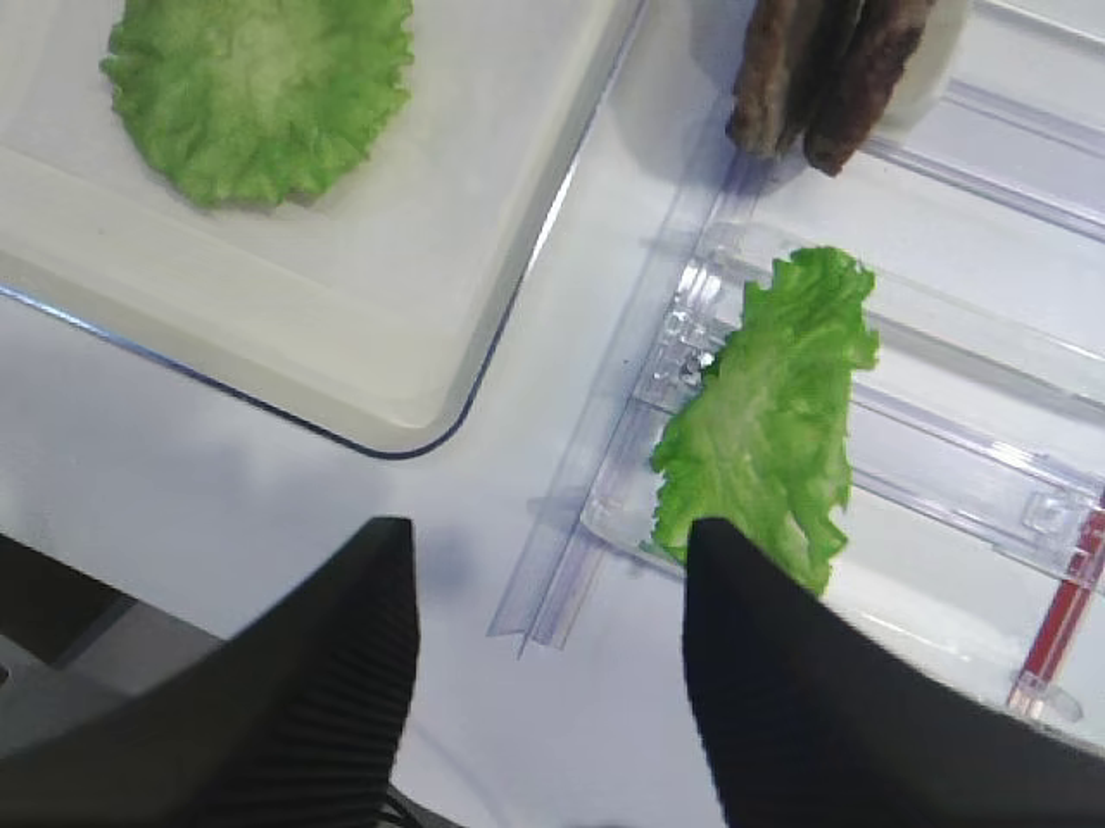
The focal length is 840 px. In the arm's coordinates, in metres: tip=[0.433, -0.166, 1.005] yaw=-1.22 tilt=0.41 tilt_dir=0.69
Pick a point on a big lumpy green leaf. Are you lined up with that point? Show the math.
Big lumpy green leaf: pixel (251, 102)
Spot straight below the gripper: (623, 458)
Error right in the picture ≈ -0.137 m
Error up in the picture ≈ 0.130 m
Picture right, in the arm's axes = (cos(yaw), sin(yaw)) = (cos(-1.22), sin(-1.22)) = (0.344, -0.939)
Picture up, in the arm's axes = (-sin(yaw), cos(yaw)) = (0.939, 0.344)
Move = error right * picture right + error up * picture up = -0.137 * (0.344, -0.939) + 0.130 * (0.939, 0.344) = (0.075, 0.173) m
New position = tip + move = (0.433, -0.166) + (0.075, 0.173) = (0.508, 0.007) m
Length of the move = sqrt(0.075^2 + 0.173^2) = 0.189 m
Lined up (within 0.02 m)? 0.189 >= 0.02, so no
